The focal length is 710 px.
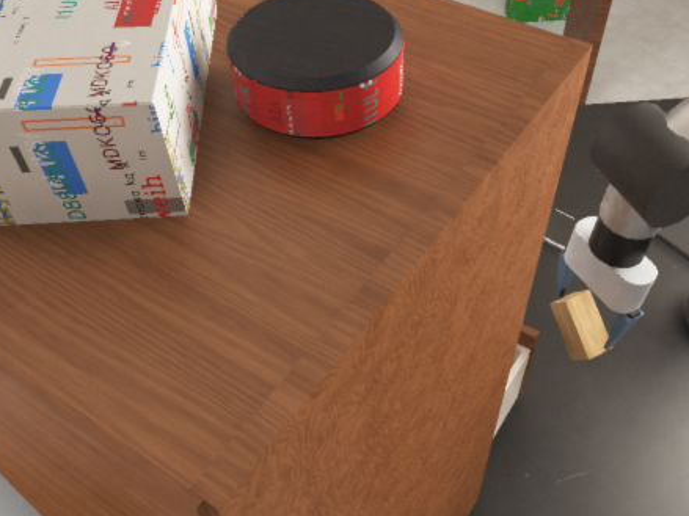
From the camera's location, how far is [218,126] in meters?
0.351

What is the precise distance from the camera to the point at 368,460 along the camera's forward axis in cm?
35.4

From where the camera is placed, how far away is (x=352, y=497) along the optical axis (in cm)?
35.9

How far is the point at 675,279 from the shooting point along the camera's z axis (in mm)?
1076

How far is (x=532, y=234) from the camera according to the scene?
0.466m

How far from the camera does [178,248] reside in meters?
0.299

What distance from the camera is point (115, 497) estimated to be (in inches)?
12.58

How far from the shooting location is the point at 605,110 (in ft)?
4.444

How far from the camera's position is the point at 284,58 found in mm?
326
